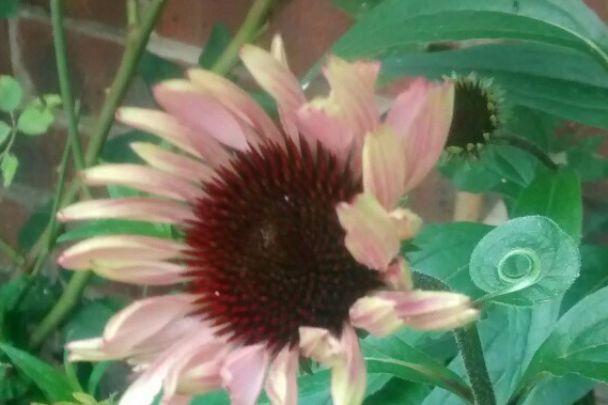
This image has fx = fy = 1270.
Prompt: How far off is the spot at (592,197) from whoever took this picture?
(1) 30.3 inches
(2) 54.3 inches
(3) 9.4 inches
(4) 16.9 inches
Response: 4

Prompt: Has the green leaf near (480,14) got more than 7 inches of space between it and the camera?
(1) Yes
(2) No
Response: 1

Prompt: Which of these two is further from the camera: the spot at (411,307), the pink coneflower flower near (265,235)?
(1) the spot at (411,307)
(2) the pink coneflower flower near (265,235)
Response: 2

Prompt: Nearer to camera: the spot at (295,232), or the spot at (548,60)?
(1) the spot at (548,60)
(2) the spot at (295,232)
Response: 2

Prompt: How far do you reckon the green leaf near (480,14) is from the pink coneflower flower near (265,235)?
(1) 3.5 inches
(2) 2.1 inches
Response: 1

